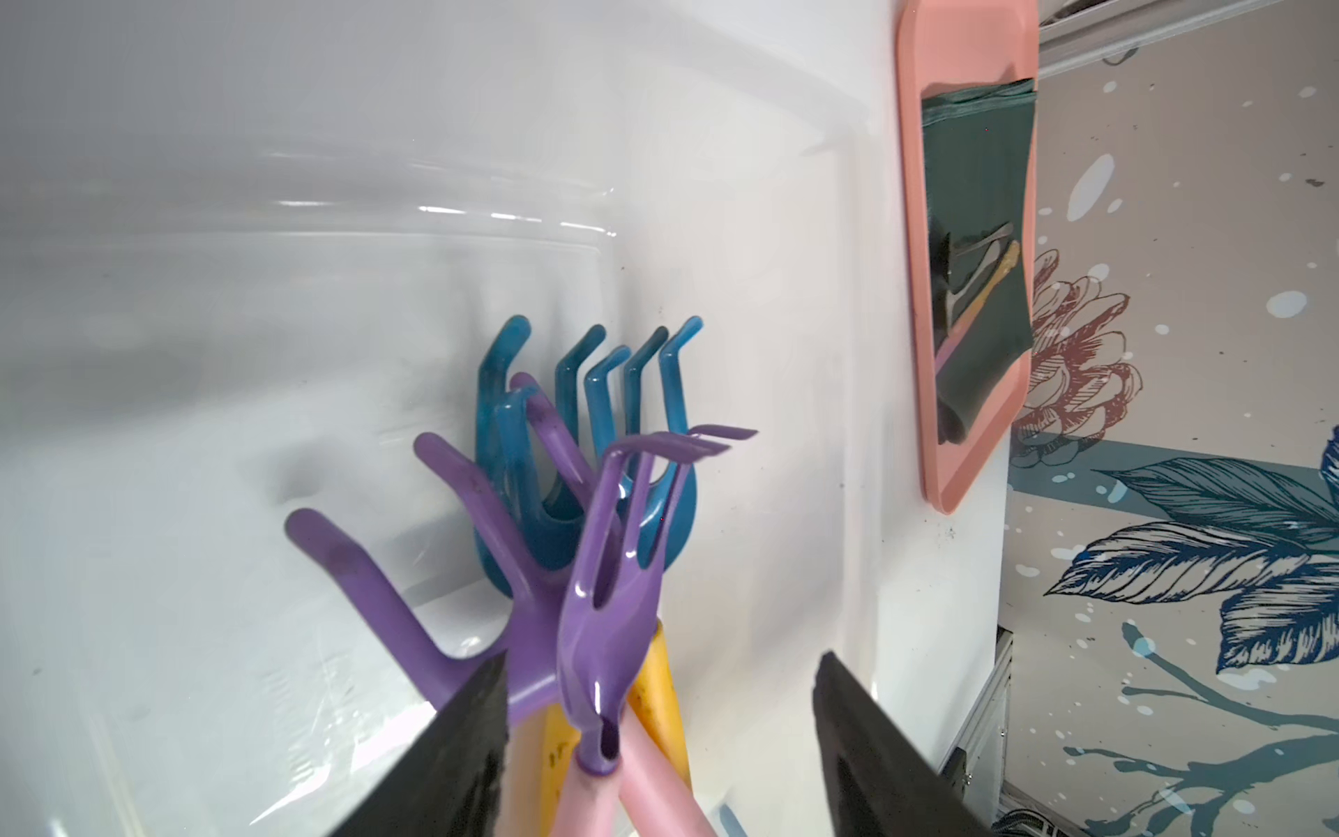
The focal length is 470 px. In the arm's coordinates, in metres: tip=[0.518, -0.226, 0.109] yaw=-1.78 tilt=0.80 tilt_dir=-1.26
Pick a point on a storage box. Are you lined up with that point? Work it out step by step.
Storage box: at (434, 217)
Going straight down, the gripper lands at: (575, 609)
Gap right in the picture ≈ -0.014 m
Gap up in the picture ≈ 0.099 m
Picture right, in the arm's axes = (cos(yaw), sin(yaw)) = (cos(-1.78), sin(-1.78)) = (-0.208, -0.978)
Picture up, in the arm's axes = (-sin(yaw), cos(yaw)) = (0.978, -0.208)
Move = gap right * picture right + gap up * picture up = -0.014 * (-0.208, -0.978) + 0.099 * (0.978, -0.208) = (0.100, -0.007) m
Goal = tip + move = (0.518, -0.226) + (0.100, -0.007) = (0.618, -0.233) m
Distance to move = sqrt(0.100^2 + (-0.007)^2) = 0.100 m
Lined up (within 0.02 m)? 0.100 >= 0.02, so no
